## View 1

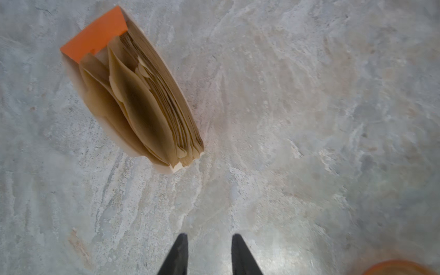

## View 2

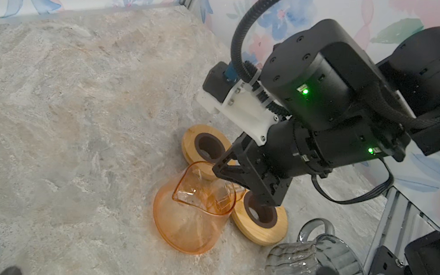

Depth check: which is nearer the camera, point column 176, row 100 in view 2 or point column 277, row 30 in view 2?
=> point column 176, row 100 in view 2
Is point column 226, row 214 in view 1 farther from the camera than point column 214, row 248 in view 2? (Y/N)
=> N
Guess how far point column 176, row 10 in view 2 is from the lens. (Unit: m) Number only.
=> 0.837
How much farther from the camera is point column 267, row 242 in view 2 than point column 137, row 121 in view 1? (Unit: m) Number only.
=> 0.324
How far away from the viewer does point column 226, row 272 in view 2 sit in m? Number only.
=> 0.436
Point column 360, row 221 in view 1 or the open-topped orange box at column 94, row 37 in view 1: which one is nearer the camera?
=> open-topped orange box at column 94, row 37 in view 1
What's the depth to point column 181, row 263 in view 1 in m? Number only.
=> 0.072
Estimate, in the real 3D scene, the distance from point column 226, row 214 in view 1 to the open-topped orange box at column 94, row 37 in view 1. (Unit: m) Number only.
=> 0.214
